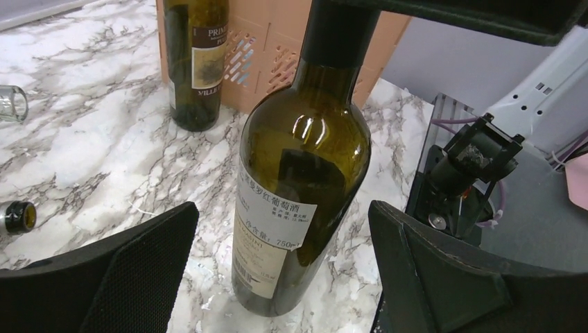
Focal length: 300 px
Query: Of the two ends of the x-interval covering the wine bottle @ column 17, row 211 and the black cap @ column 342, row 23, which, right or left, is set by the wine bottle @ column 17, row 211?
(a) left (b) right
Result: a
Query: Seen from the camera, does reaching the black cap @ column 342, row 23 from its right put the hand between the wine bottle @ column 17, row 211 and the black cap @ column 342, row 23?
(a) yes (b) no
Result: b
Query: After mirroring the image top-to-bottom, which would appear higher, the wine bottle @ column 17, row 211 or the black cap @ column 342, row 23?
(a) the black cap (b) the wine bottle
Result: b
